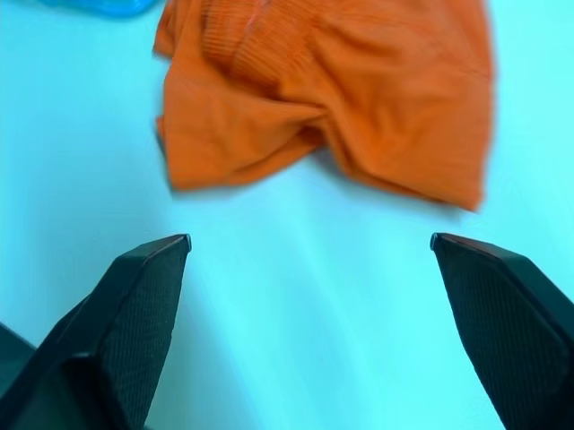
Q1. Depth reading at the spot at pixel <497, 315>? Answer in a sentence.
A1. Along the camera's viewing axis, the spot at pixel <497, 315> is 7 centimeters out.

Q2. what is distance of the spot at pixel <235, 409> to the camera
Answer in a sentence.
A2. The distance from the camera to the spot at pixel <235, 409> is 16 centimeters.

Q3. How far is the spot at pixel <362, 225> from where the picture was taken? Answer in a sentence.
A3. From the lens, the spot at pixel <362, 225> is about 19 centimeters away.

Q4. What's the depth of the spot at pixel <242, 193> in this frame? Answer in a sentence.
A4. The distance from the camera to the spot at pixel <242, 193> is 19 centimeters.

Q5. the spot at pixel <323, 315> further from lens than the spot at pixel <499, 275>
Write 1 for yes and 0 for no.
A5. 1

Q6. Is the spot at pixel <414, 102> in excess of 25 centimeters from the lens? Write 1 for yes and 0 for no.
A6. 0

